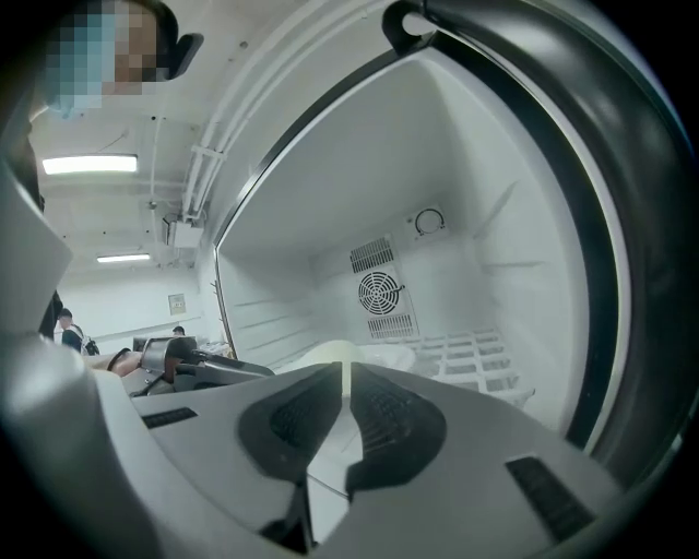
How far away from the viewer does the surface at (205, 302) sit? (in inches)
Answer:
I'd estimate 113.6 in.
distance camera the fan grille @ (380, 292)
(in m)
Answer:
It's about 0.291 m away.
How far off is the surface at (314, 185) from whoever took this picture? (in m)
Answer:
0.170 m from the camera.
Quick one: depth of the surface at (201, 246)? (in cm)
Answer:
It's 269.3 cm away.
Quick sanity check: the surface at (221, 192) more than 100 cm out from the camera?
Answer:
Yes.
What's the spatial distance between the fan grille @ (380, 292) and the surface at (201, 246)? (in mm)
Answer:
The distance is about 3888 mm.
